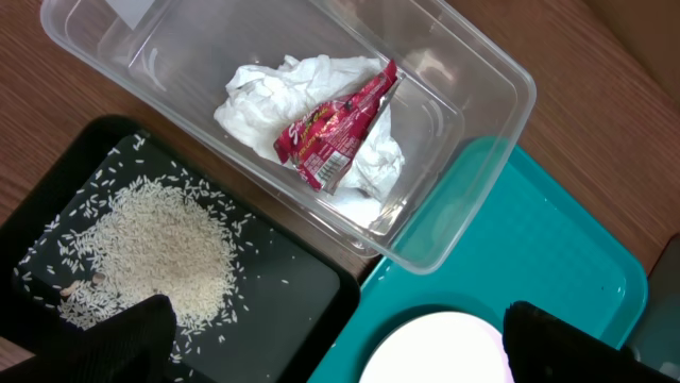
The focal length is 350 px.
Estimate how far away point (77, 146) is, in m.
0.29
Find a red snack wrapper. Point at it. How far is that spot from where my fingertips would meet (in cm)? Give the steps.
Where the fingertips would meet: at (338, 315), depth ~ 9.5 cm
Red snack wrapper: at (320, 143), depth ~ 29.8 cm
Forward = object depth - fingertip depth = 29.8 - 9.5 = 20.3 cm
Right of the fingertips ~ -1.7 cm
Down from the fingertips ~ -7.6 cm
Total distance = sqrt(forward**2 + right**2 + down**2) = sqrt(20.3**2 + (-1.7)**2 + (-7.6)**2) = 21.7 cm
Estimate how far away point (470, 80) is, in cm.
31.3
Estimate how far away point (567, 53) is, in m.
0.41
